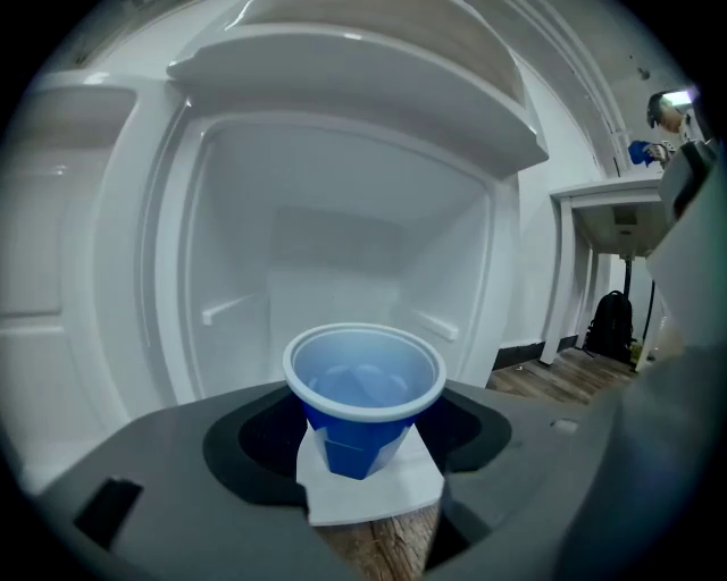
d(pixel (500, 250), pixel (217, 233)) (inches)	9.3
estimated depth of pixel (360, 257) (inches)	10.2
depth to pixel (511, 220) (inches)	4.8
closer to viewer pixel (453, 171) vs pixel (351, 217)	pixel (453, 171)
